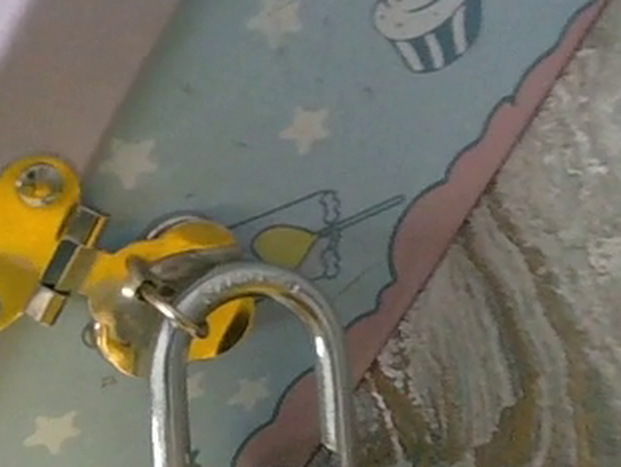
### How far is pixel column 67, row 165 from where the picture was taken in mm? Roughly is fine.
87 millimeters.

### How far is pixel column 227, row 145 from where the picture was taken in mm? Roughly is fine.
97 millimeters.

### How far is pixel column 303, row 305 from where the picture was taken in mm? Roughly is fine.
99 millimeters.

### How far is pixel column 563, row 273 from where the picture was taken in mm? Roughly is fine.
108 millimeters.

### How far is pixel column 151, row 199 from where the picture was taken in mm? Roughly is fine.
95 millimeters.

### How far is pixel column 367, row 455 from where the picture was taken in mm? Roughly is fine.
124 millimeters.

